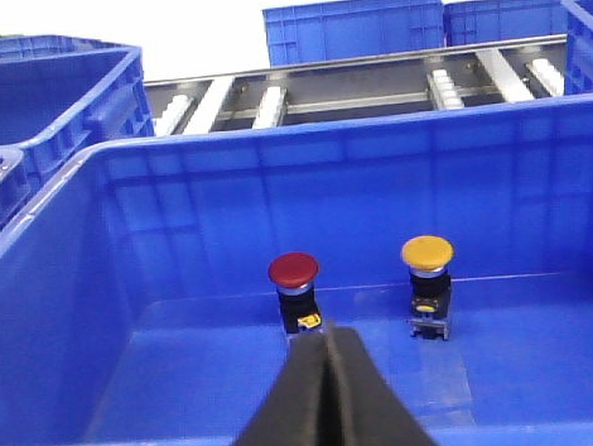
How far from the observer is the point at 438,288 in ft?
1.542

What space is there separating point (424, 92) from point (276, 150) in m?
0.713

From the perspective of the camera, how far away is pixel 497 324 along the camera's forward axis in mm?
501

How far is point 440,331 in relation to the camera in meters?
0.490

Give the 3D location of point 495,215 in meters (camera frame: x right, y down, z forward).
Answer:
(0.166, -0.006, 0.514)

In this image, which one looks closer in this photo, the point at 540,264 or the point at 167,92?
the point at 540,264

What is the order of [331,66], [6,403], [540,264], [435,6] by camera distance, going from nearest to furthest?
[6,403] < [540,264] < [331,66] < [435,6]

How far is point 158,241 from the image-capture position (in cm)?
54.9

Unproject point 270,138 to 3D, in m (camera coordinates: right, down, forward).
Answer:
(-0.020, -0.067, 0.492)

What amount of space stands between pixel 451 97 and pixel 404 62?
16.6 cm

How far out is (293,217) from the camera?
1.729ft

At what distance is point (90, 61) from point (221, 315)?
1.440 feet

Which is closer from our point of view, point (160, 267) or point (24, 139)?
point (160, 267)

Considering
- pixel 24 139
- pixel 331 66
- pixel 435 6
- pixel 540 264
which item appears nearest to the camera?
pixel 540 264

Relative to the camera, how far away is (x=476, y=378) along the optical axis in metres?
0.461

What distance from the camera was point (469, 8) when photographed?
172.0 cm

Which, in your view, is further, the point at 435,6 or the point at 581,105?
the point at 435,6

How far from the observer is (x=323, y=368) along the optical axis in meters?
0.097

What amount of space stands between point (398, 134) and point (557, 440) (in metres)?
0.306

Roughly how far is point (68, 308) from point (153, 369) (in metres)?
0.096

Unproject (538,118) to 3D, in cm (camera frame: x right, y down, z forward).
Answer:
(18.5, -8.0, 47.1)

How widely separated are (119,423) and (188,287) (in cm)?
14.0

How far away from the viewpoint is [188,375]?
19.75 inches
